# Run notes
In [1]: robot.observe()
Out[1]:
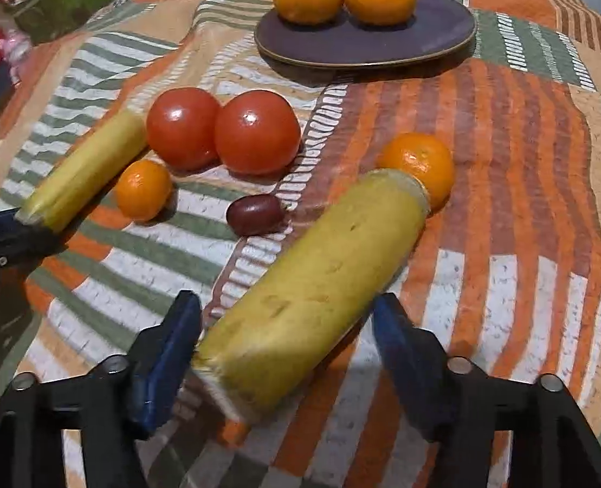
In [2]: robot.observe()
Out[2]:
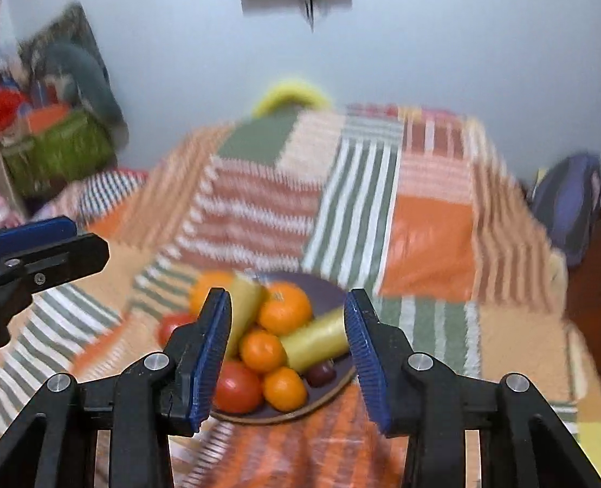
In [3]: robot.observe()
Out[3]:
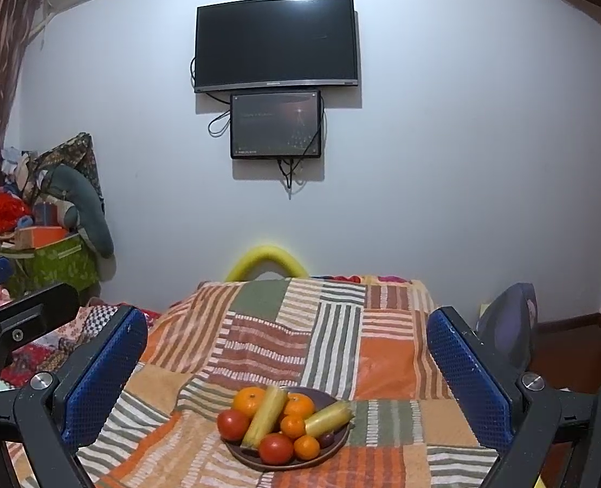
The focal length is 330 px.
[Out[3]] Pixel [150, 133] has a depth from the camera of 145.2 cm.
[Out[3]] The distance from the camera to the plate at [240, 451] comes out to 41.2 cm.
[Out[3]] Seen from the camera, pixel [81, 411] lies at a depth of 7.1 cm.
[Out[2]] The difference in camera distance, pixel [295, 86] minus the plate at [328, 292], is 82.7 cm.
